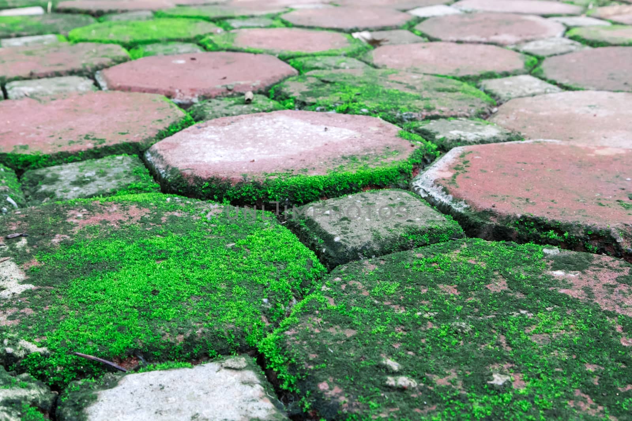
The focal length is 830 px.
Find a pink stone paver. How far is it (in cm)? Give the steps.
Location: (197, 74)
Endpoints: (98, 78), (296, 70)
Size in the image = √((296 − 98)² + (78 − 70)²) = 198 px
True size ≈ 20.4 cm
Depth = focal length × true size / size in the image = 830 × 20.4 / 198 = 85.5 cm
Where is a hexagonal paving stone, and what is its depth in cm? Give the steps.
Location: (287, 158)
Endpoints: (148, 160), (433, 152)
Size in the image = √((433 − 148)² + (160 − 152)²) = 285 px
True size ≈ 22.9 cm
Depth = focal length × true size / size in the image = 830 × 22.9 / 285 = 66.7 cm
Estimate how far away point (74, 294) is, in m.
0.530
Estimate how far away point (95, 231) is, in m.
0.582
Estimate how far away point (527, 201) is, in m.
0.599
